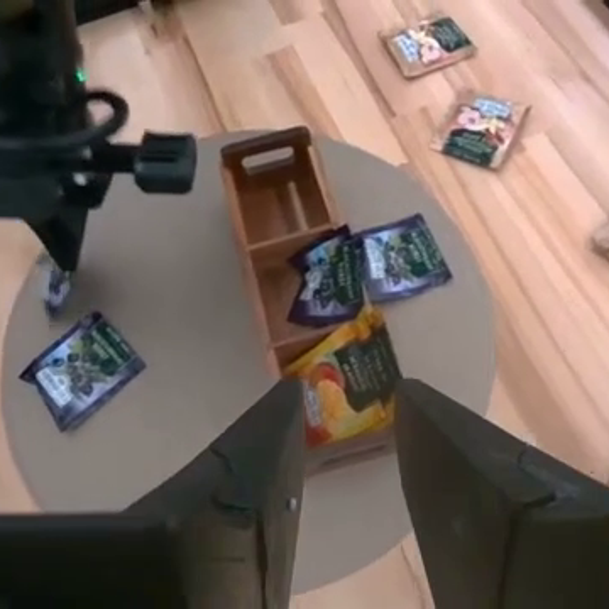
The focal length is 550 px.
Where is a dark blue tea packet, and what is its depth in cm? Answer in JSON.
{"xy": [87, 366], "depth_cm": 41.5}
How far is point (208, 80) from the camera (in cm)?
53.2
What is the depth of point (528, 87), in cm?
49.6
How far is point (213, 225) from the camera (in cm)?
46.3
